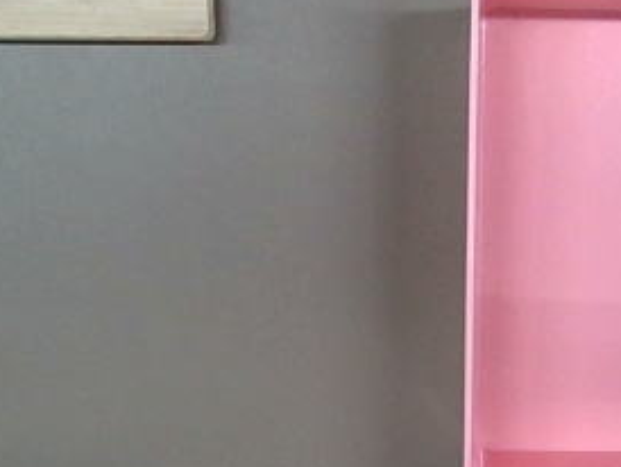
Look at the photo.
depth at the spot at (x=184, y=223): 61.0 centimeters.
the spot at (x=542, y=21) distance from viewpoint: 56.0 centimeters.
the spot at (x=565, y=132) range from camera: 56.5 centimeters.
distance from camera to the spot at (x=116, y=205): 61.6 centimeters.
